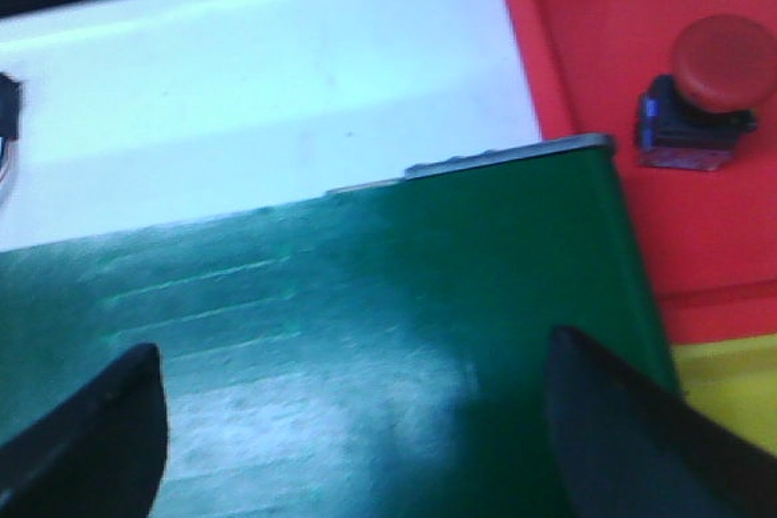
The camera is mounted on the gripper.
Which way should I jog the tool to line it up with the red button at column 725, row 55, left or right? Right
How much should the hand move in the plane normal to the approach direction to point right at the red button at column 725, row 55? Right by 13.0 centimeters, then up by 4.0 centimeters
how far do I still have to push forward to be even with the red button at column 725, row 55 13.3 centimeters
